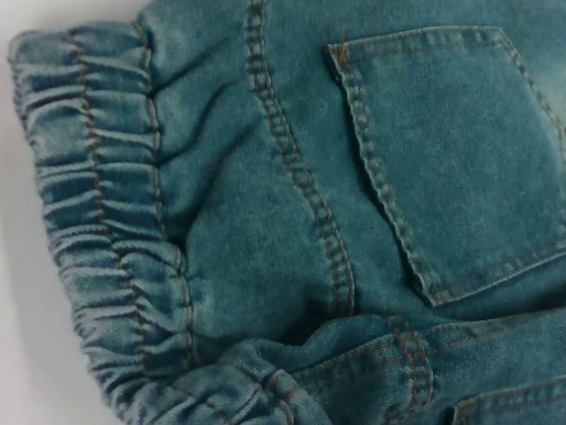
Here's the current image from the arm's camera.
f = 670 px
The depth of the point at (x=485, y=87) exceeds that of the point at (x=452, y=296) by 43 millimeters.
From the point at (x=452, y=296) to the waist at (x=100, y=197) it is 138 millimeters.
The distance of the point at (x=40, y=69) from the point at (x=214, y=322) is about 89 millimeters.
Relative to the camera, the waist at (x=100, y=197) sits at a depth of 200 millimeters.
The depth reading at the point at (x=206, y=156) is 217 millimeters.
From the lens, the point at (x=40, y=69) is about 196 millimeters away.
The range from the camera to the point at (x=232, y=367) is 197 millimeters.
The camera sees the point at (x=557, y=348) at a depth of 265 millimeters.
